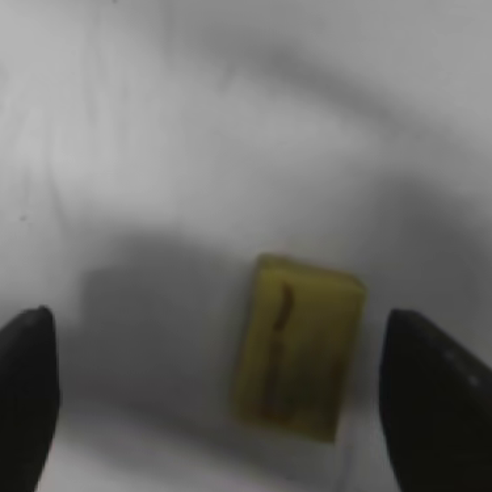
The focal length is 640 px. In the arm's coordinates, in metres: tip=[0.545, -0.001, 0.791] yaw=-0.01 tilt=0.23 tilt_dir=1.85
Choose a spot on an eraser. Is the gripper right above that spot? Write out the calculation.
Eraser: pixel (297, 347)
Going straight down, the gripper lands at: (219, 315)
Error right in the picture ≈ 0.016 m
Error up in the picture ≈ -0.002 m
Picture right, in the arm's axes = (cos(yaw), sin(yaw)) = (cos(-0.01), sin(-0.01)) = (1.000, -0.010)
Picture up, in the arm's axes = (-sin(yaw), cos(yaw)) = (0.010, 1.000)
Move = error right × picture right + error up × picture up = 0.016 × (1.000, -0.010) + (-0.002) × (0.010, 1.000) = (0.016, -0.002) m
Target = tip + move = (0.545, -0.001) + (0.016, -0.002) = (0.561, -0.003) m
Length of the move = √(0.016² + (-0.002)²) = 0.016 m
Lined up (within 0.02 m)? 0.016 < 0.02, so yes
